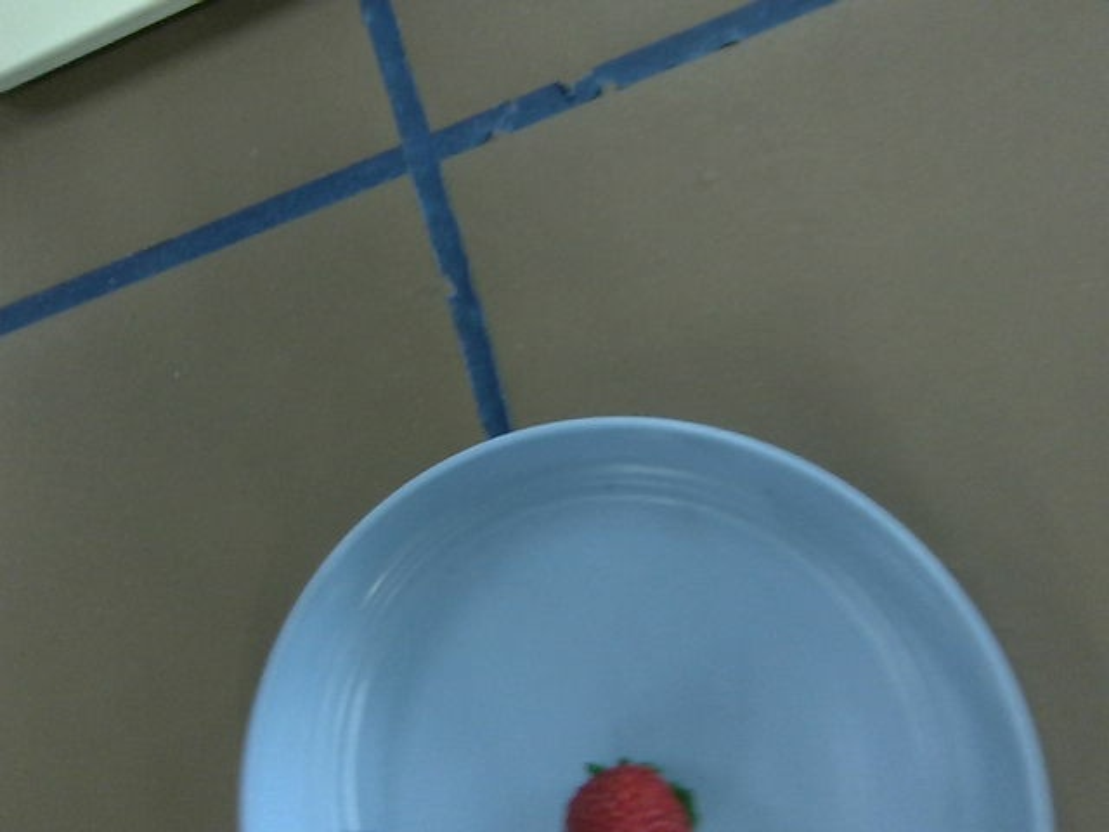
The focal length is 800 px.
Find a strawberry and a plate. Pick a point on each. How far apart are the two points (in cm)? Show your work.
Strawberry: at (628, 806), depth ≈ 20.4 cm
Plate: at (659, 574), depth ≈ 21.7 cm
Difference in the image plane ≈ 5.7 cm
Depth difference = 21.7 − 20.4 = 1.3 cm
Straight-line distance = √(difference in the image plane² + depth difference²) = √(5.7² + 1.3²) = 5.8 cm
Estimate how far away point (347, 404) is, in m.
0.245
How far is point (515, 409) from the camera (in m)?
0.234
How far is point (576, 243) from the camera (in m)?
0.236
